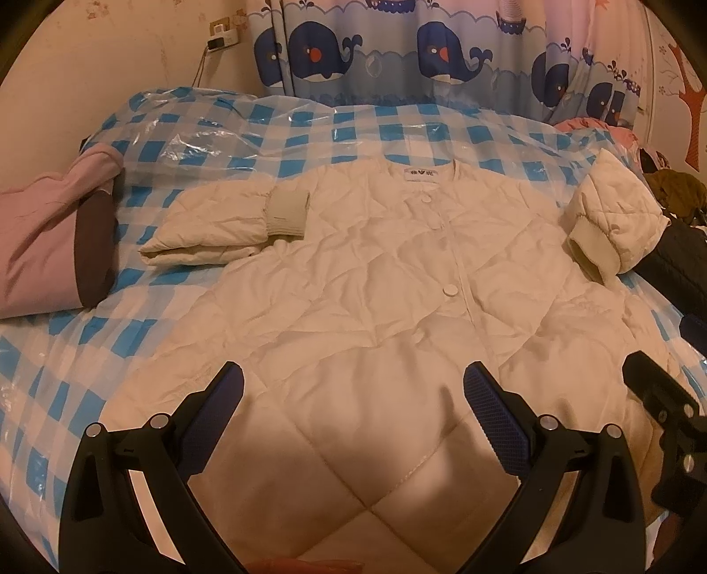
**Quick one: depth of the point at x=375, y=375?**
Approximately 0.190 m.

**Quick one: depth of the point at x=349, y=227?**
Approximately 0.369 m.

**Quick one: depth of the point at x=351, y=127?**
Approximately 0.582 m.

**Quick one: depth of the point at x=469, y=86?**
Approximately 0.646 m.

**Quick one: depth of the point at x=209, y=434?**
Approximately 0.077 m.

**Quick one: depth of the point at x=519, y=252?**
Approximately 0.303 m.

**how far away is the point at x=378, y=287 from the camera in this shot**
Approximately 0.265 m.

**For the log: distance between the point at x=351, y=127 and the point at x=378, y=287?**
Approximately 0.503 m.

